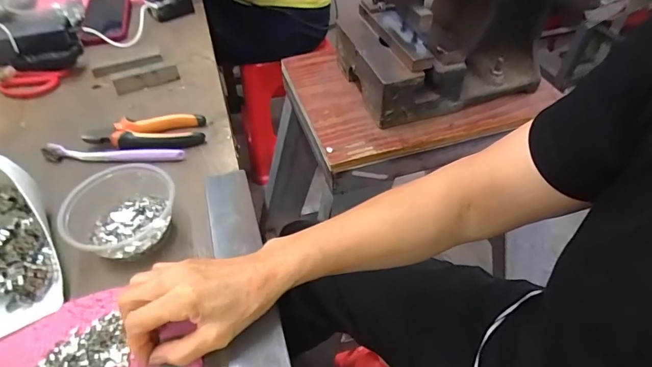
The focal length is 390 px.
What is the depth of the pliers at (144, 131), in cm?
51.7
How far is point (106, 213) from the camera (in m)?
0.382
